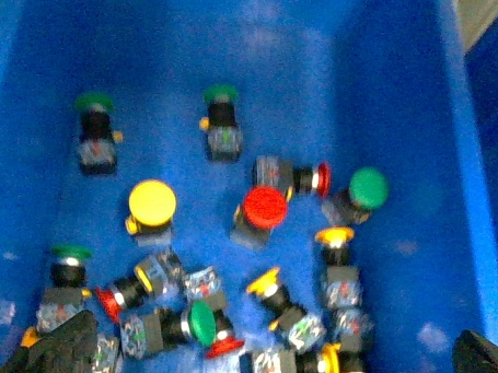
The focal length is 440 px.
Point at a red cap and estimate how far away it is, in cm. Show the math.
Position in the image: (265, 204)
Endpoints: (246, 198), (284, 217)
Size in pixels = sqrt((284 - 246)**2 + (217 - 198)**2) = 42 px
Actual size ~ 3.6 cm
Distance from the camera = focal length * actual size / size in pixels = 440 * 3.6 / 42 = 37.7 cm
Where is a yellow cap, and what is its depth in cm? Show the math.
Position in the image: (151, 199)
Endpoints: (129, 202), (175, 202)
Size in pixels = 175 - 129 = 46 px
Actual size ~ 3.8 cm
Distance from the camera = focal length * actual size / size in pixels = 440 * 3.8 / 46 = 36.3 cm
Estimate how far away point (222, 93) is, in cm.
47.2
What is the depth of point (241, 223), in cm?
39.8
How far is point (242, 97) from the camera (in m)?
0.505
